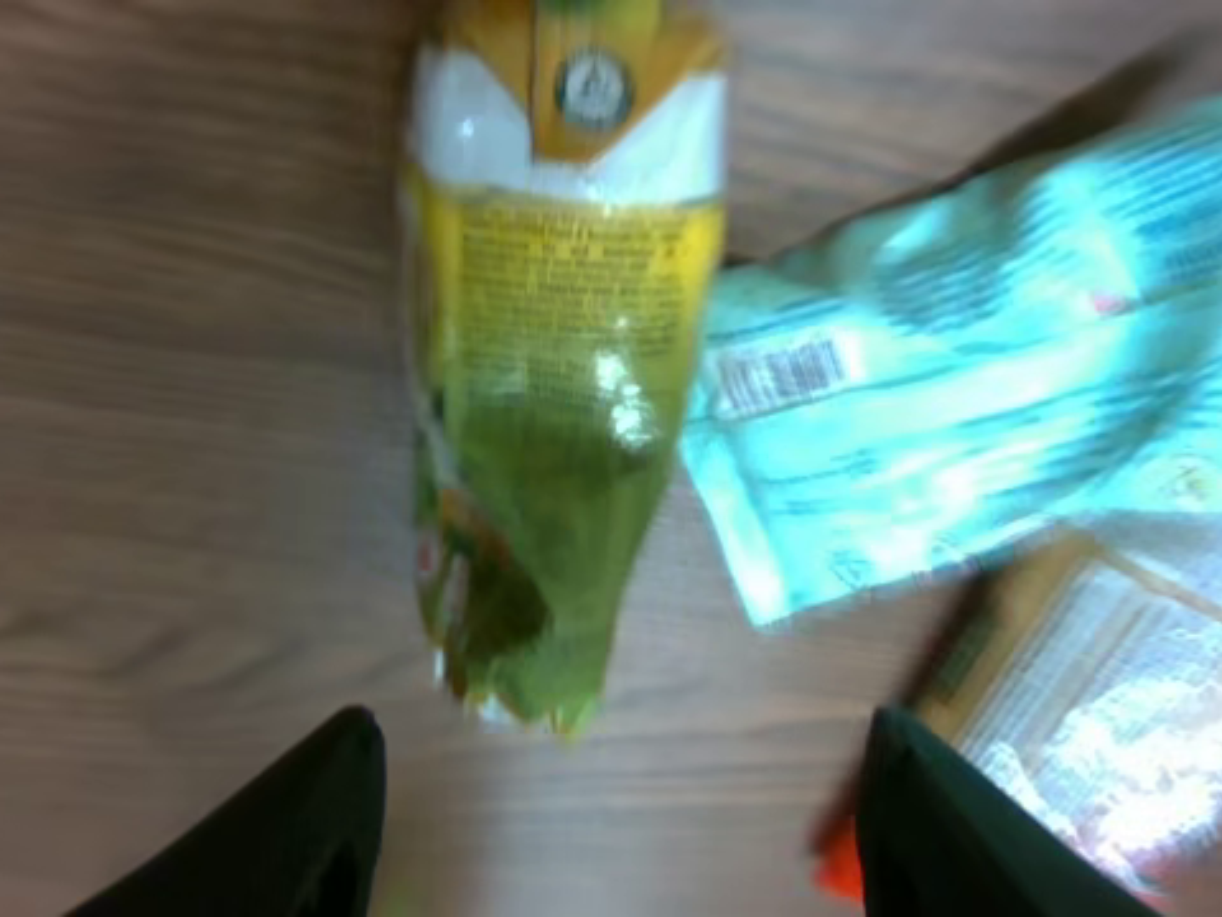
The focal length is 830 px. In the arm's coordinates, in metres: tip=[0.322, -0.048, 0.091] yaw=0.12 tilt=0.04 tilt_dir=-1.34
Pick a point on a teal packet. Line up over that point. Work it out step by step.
Teal packet: at (1050, 347)
Where the gripper would land: (605, 530)
Offset right in the image ~ 0.081 m
Offset up in the image ~ 0.022 m
Image right, in the arm's axes = (cos(yaw), sin(yaw)) = (cos(0.12), sin(0.12)) = (0.993, 0.120)
Image up, in the arm's axes = (-sin(yaw), cos(yaw)) = (-0.120, 0.993)
Move = offset right * image right + offset up * image up = 0.081 * (0.993, 0.120) + 0.022 * (-0.120, 0.993) = (0.078, 0.032) m
New position = tip + move = (0.322, -0.048) + (0.078, 0.032) = (0.400, -0.016) m
Length of the move = sqrt(0.078**2 + 0.032**2) = 0.084 m
Lined up to begin with (within 0.02 m)? 0.084 >= 0.02, so no
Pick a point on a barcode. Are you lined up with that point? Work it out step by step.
Barcode: at (772, 380)
Where the gripper would land: (605, 530)
Offset right in the image ~ 0.034 m
Offset up in the image ~ 0.011 m
Image right, in the arm's axes = (cos(yaw), sin(yaw)) = (cos(0.12), sin(0.12)) = (0.993, 0.120)
Image up, in the arm's axes = (-sin(yaw), cos(yaw)) = (-0.120, 0.993)
Move = offset right * image right + offset up * image up = 0.034 * (0.993, 0.120) + 0.011 * (-0.120, 0.993) = (0.032, 0.015) m
New position = tip + move = (0.322, -0.048) + (0.032, 0.015) = (0.354, -0.033) m
Length of the move = sqrt(0.032**2 + 0.015**2) = 0.035 m
Lined up (within 0.02 m)? 0.035 >= 0.02, so no
